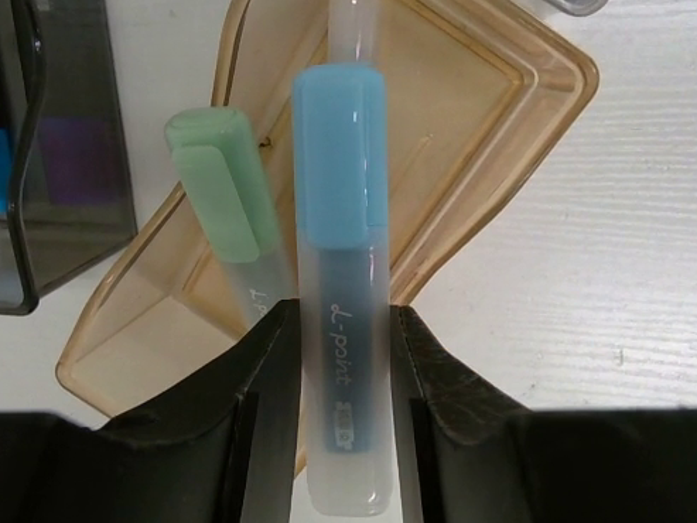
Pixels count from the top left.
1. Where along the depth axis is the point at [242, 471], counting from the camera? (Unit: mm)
74 mm
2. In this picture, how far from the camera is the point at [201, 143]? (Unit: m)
0.147 m
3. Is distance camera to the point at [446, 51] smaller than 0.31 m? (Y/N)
Y
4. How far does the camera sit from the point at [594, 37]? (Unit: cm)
17.0 cm
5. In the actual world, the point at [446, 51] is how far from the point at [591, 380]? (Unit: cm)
13.3 cm
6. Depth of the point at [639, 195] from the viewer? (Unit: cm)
18.3 cm
